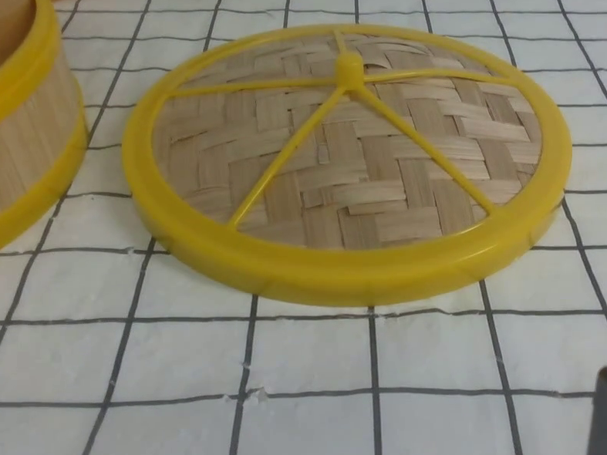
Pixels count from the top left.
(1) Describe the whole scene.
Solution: A round woven lid with a yellow rim, yellow spokes and a small knob lies on a white surface with a dark grid. Part of a matching container with wood-coloured sides and yellow bands shows at the left edge. A small dark object just enters the view at the right edge.
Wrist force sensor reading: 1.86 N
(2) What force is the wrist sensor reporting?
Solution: The wrist sensor is reporting a force of 1.86 N.
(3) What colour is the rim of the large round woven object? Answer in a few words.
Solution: Yellow
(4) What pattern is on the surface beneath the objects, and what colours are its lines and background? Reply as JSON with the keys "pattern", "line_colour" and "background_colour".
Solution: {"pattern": "grid", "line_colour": "dark grey", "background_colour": "white"}
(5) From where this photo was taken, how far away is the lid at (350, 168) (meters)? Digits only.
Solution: 0.31
